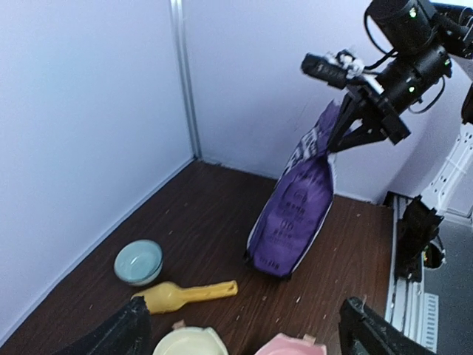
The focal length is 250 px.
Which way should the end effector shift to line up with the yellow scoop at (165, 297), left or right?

Should be left.

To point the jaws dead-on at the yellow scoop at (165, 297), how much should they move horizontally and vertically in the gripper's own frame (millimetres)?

Aligning the claw with the yellow scoop at (165, 297) in the gripper frame takes 155 mm to the left and 294 mm down.

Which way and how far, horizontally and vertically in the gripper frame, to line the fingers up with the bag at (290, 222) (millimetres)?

To center the bag at (290, 222) on the tool axis, the gripper moves 73 mm to the right and 132 mm down.

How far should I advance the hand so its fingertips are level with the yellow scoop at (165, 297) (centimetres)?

Looks like 24.2 cm.

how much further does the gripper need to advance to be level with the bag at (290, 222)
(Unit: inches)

10.8 in forward.

